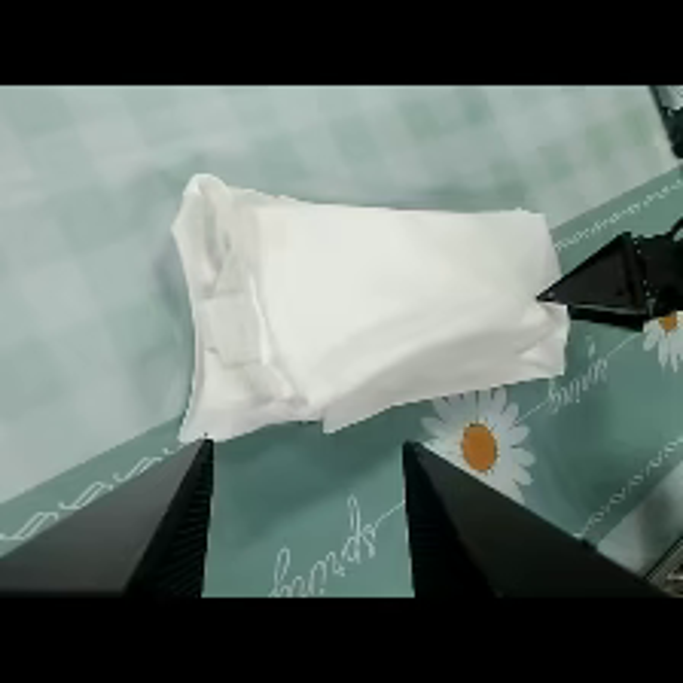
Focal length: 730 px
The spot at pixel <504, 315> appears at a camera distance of 0.465 metres.
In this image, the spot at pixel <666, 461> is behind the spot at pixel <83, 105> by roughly 0.231 metres.
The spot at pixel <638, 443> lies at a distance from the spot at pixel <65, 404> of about 0.523 metres.
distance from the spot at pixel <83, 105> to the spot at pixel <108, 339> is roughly 0.156 metres
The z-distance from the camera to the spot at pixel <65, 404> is 0.427 metres.
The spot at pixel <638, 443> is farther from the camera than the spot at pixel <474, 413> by 0.099 metres.
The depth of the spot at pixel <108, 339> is 0.449 metres.
